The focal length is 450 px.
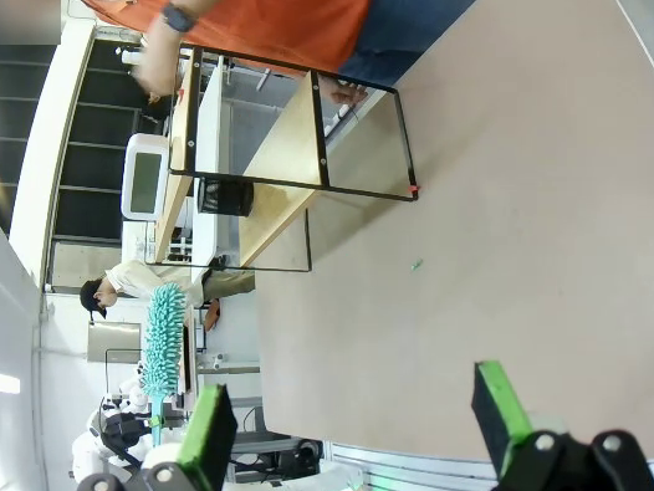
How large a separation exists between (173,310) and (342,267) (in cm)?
45.3

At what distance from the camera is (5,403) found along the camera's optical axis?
3478 mm

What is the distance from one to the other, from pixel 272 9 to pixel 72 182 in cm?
629.8

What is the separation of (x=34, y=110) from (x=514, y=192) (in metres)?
7.093

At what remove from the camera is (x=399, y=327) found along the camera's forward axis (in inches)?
26.72

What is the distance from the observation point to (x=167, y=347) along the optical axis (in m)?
1.001

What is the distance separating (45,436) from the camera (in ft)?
15.723

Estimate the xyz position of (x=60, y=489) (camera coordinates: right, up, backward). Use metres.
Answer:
(-3.663, -3.314, -4.653)

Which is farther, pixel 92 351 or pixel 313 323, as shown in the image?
pixel 92 351

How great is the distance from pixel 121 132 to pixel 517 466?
7.219 meters

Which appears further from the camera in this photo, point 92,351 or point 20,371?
point 92,351

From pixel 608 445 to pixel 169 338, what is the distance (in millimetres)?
1041

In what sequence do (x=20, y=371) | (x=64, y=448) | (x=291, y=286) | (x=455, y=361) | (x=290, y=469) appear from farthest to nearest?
1. (x=64, y=448)
2. (x=20, y=371)
3. (x=290, y=469)
4. (x=291, y=286)
5. (x=455, y=361)

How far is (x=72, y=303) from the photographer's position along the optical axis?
5.533 metres

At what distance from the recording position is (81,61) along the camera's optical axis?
5964 millimetres

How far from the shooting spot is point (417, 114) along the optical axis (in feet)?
2.178

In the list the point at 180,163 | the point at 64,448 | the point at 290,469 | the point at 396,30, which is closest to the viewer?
the point at 180,163

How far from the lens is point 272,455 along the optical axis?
2.495 m

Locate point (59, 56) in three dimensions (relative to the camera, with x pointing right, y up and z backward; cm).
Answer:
(-431.2, 301.4, -578.2)

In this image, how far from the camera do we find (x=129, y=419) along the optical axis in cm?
98.1

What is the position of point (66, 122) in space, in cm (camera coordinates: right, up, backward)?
(-392.8, 184.2, -573.7)

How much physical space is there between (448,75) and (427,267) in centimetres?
28.3

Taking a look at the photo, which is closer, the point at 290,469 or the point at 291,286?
the point at 291,286
